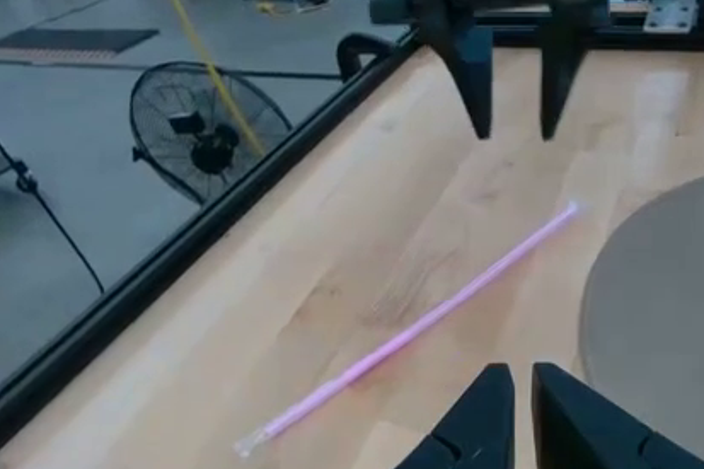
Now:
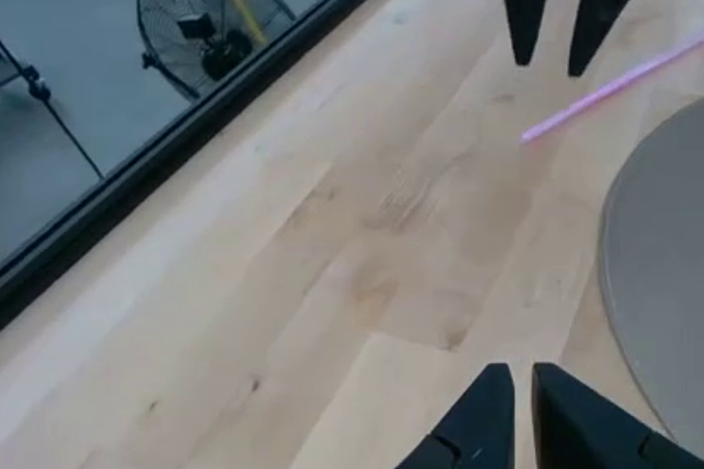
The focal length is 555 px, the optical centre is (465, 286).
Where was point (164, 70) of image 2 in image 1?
[153, 163]
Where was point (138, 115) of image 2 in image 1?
[126, 204]
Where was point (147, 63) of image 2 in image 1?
[137, 157]
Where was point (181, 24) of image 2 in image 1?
[172, 121]
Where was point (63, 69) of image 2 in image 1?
[53, 162]
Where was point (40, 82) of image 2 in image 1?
[28, 175]
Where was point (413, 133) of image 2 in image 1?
[406, 232]
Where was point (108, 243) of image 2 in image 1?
[121, 343]
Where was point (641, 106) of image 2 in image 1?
[610, 203]
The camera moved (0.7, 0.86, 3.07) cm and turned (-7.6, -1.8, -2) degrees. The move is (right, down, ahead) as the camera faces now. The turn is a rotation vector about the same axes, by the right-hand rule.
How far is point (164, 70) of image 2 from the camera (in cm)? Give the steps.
Same point in image 1: (153, 163)
Lens distortion: small
Without the rotation = (153, 163) rotated by (7.6, 1.8, 2) degrees = (169, 75)
Disparity in x = 169 - 164 = 5 px, too small to triangulate
Depth ≈ 181.9 cm
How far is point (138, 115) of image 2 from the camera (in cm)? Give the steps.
Same point in image 1: (126, 204)
Lens distortion: small
Without the rotation = (126, 204) rotated by (7.6, 1.8, 2) degrees = (144, 117)
Disparity in x = 144 - 138 = 6 px, too small to triangulate
Depth ≈ 228.0 cm
